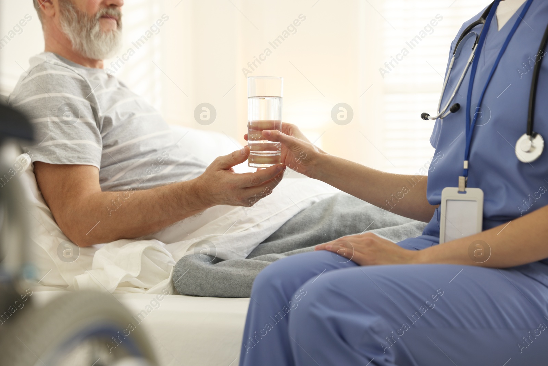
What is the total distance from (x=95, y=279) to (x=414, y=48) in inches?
116

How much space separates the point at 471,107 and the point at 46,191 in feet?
3.48

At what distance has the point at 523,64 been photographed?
2.33 feet

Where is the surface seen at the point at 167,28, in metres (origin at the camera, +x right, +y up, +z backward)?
(-0.71, 1.04, -2.84)

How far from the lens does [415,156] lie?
323cm

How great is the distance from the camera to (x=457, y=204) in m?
0.76

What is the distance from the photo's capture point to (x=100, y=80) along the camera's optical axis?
1368 millimetres

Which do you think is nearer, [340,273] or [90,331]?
[90,331]

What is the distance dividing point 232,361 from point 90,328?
1.73 ft

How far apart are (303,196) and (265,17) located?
222cm

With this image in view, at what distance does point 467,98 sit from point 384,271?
39cm

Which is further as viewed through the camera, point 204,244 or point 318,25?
point 318,25

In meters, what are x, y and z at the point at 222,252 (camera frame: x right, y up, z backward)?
(-0.14, -0.18, -1.11)

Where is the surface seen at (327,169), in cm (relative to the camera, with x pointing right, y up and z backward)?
(13, 3, -101)

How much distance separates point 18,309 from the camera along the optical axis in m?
0.33

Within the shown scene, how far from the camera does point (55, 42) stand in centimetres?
141

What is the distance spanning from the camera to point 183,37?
9.96 ft

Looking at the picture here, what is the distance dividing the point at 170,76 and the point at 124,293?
85.1 inches

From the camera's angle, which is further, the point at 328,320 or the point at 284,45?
the point at 284,45

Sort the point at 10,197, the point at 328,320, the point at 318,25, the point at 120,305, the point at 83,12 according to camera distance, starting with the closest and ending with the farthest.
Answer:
the point at 10,197 < the point at 120,305 < the point at 328,320 < the point at 83,12 < the point at 318,25

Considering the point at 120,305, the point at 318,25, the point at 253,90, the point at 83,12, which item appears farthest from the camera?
the point at 318,25

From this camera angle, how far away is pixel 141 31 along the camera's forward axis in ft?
8.71

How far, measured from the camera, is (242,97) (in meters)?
3.37
